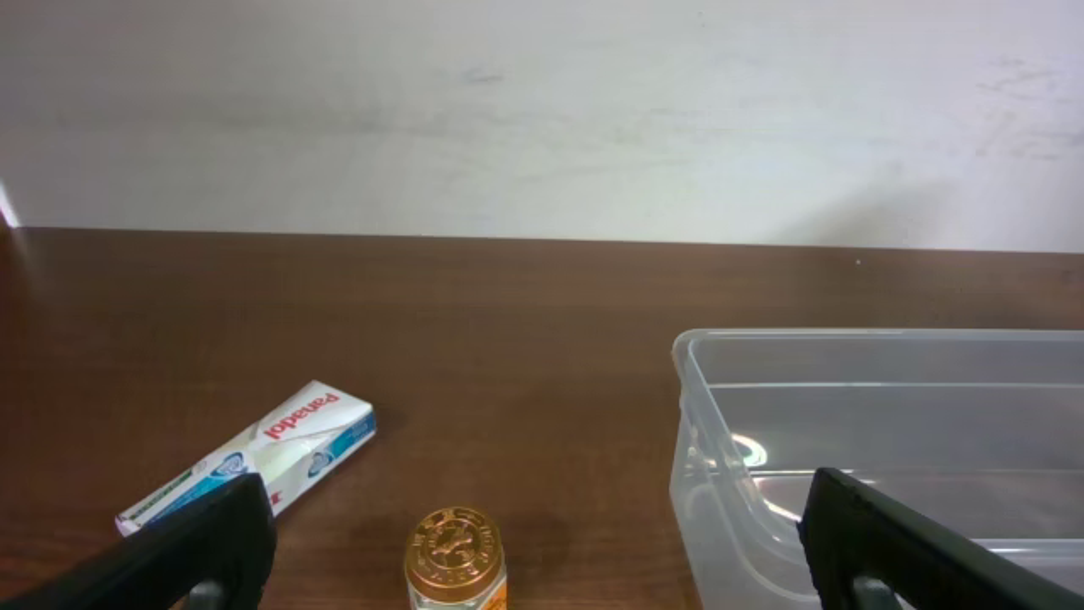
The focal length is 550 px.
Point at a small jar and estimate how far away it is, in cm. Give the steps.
Location: (453, 565)
Edge pixels: (405, 558), (503, 558)
Apparent size = 503 - 405 = 98 px
True size ≈ 4.0 cm
Depth = focal length * true size / apparent size = 550 * 4.0 / 98 = 22.4 cm
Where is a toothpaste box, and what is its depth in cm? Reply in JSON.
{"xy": [314, 431], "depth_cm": 31.1}
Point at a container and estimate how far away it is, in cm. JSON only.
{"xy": [939, 412], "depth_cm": 31.3}
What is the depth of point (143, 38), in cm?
53.6
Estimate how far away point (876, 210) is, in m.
0.642
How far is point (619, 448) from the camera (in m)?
0.349
